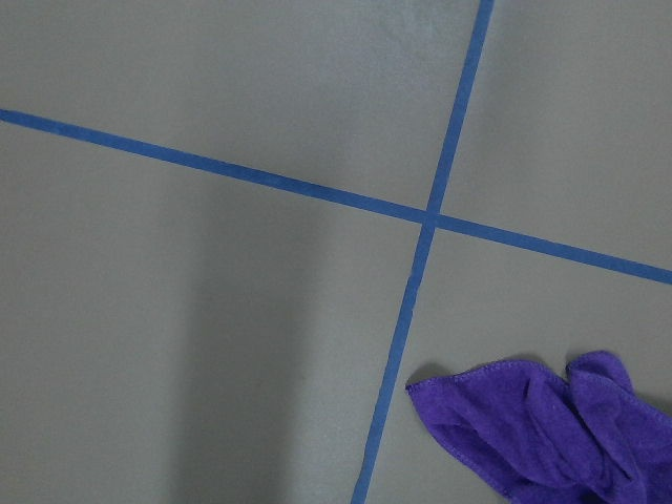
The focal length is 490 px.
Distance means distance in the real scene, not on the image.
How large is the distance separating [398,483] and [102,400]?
0.231m

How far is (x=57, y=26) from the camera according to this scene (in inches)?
14.35

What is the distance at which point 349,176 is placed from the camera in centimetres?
35.8

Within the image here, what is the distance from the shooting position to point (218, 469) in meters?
0.365

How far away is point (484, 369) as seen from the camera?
0.352 metres

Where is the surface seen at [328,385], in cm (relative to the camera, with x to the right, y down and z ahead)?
(-0.7, 10.1, 36.2)

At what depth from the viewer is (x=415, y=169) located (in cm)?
35.7

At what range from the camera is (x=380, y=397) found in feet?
1.184

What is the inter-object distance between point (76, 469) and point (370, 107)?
35.2cm

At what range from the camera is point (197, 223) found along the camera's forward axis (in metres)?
0.363

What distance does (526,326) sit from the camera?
35.7cm

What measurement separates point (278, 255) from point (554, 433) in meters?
0.232

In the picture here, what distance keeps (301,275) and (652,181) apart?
0.868ft

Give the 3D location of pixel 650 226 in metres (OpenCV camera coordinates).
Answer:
(0.228, -0.018, 0.352)

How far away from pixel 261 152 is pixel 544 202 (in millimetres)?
210

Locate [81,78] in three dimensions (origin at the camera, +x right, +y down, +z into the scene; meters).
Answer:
(-0.192, -0.130, 0.364)

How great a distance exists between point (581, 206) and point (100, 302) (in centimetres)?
36.4

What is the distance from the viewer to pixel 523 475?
1.102 ft
